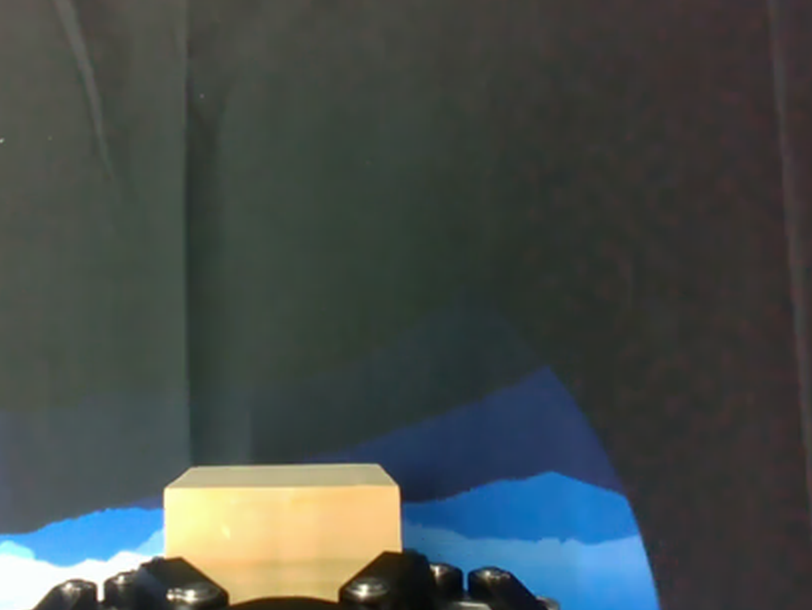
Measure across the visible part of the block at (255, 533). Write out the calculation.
Real span: about 4.2 cm
Endpoints: (164, 535), (398, 530)
Span in the image = sqrt((398 - 164)^2 + (535 - 530)^2) = 234 px
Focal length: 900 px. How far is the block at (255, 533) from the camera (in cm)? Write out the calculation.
Depth = focal length * real span / span in the image = 900 * 4.2 / 234 = 16.2 cm
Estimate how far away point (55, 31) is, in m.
0.33
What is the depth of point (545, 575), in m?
0.30
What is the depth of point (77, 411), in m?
0.31
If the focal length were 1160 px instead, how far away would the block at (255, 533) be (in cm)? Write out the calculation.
Depth = focal length * real span / span in the image = 1160 * 4.2 / 234 = 20.8 cm
